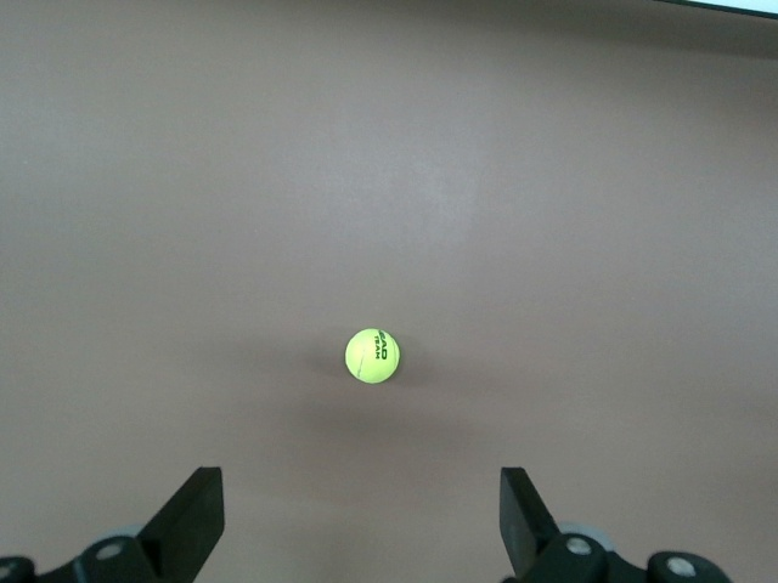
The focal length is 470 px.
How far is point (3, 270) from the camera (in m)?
0.607
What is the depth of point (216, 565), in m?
0.637
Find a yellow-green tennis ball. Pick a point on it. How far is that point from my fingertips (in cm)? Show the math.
Where the fingertips would meet: at (363, 474), depth ≈ 16.4 cm
Yellow-green tennis ball: at (371, 351), depth ≈ 55.4 cm
Forward = object depth − fingertip depth = 55.4 − 16.4 = 39.0 cm
Right of the fingertips ≈ -1.5 cm
Down from the fingertips ≈ 0.2 cm
Total distance = √(forward² + right² + down²) = √(39.0² + (-1.5)² + 0.2²) = 39.0 cm
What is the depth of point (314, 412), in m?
0.619
